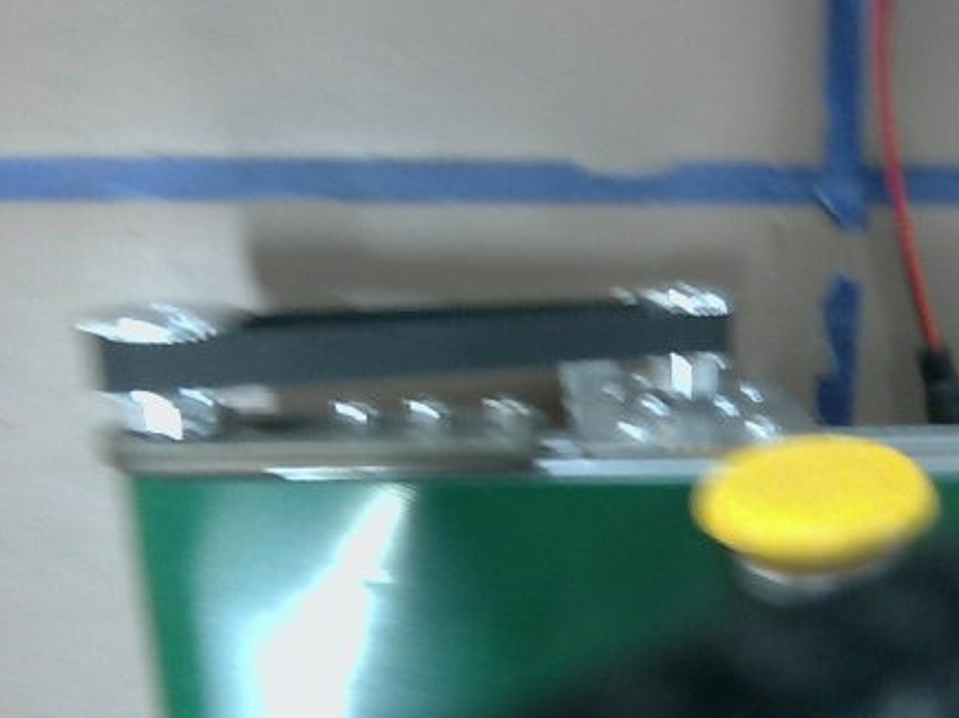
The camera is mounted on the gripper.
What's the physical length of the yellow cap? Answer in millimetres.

45 millimeters

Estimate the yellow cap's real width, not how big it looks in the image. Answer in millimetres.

26 millimeters

